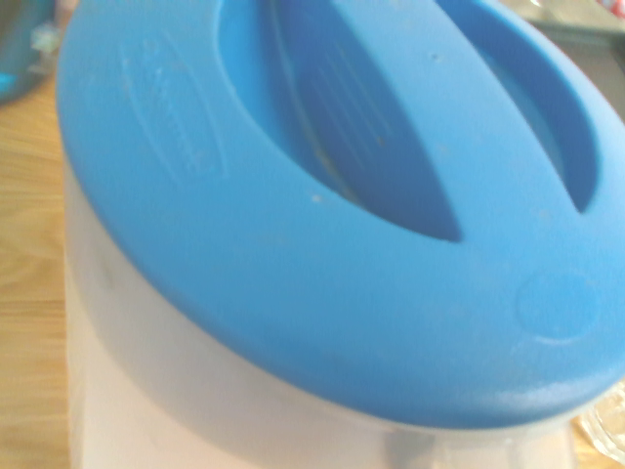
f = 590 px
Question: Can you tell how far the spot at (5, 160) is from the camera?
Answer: 36.0 cm

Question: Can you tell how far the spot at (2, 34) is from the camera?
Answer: 36.0 cm

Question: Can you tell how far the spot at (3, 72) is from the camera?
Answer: 36.6 cm

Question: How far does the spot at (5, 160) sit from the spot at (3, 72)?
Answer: 5.5 cm

